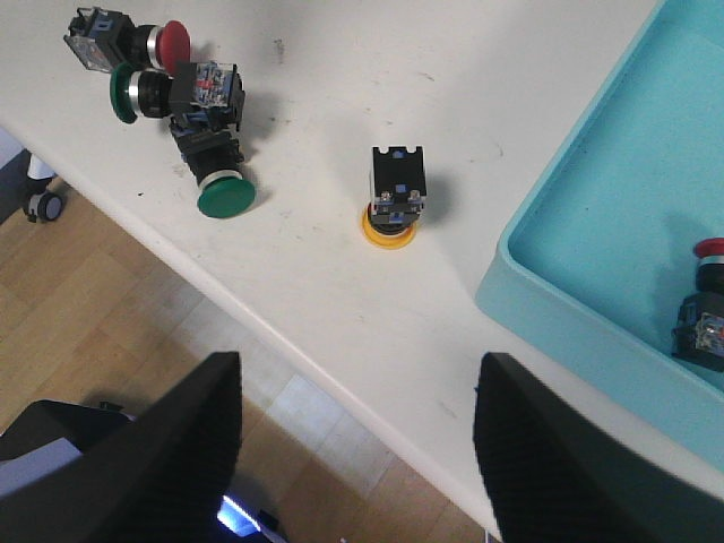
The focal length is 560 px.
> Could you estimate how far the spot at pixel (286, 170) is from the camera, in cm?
40.9 cm or so.
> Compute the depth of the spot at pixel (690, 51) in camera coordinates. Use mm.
Estimated at 442 mm.
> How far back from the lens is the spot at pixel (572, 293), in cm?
I'd say 37.3 cm.
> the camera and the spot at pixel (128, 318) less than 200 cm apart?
yes
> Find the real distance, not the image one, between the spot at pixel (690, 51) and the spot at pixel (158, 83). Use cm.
I'd say 40.1 cm.
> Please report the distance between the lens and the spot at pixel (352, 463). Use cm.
That's 104.1 cm.
